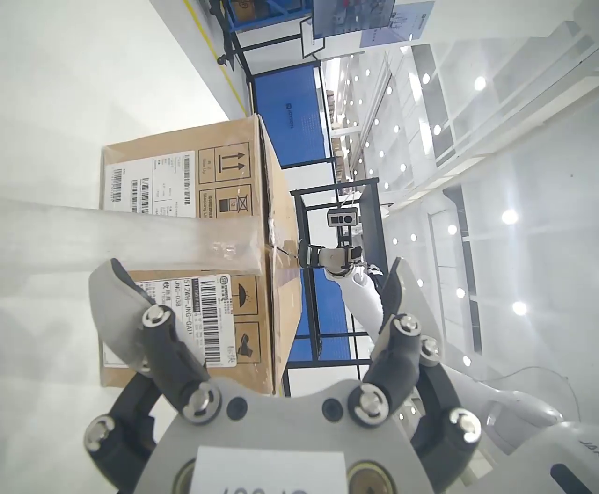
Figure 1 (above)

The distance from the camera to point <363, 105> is 495 cm.
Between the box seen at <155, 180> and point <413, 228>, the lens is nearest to the box seen at <155, 180>.
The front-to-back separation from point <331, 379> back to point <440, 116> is 103 cm.
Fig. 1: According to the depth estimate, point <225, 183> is 19 cm from the camera.
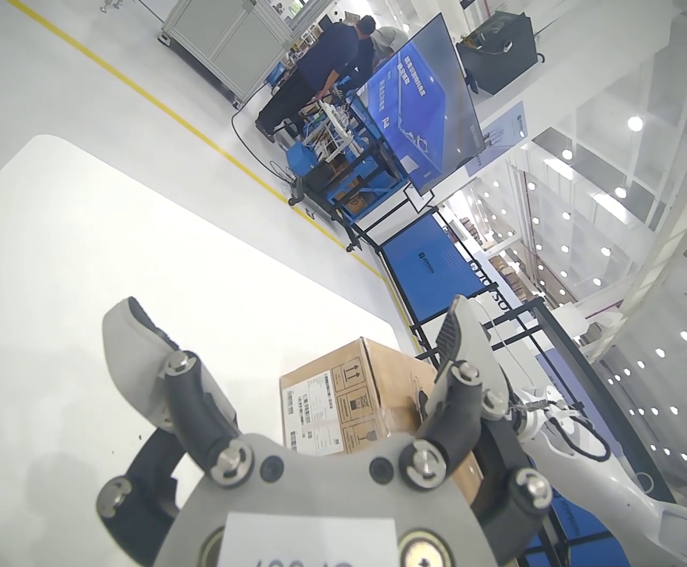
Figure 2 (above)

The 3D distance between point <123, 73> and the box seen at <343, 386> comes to 232 cm.
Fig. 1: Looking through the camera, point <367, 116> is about 502 cm away.
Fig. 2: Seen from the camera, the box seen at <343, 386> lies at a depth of 32 cm.
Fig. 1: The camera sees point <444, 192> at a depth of 499 cm.
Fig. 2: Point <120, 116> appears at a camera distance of 131 cm.
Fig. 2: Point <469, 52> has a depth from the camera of 276 cm.
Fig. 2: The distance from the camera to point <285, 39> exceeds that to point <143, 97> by 83 cm.
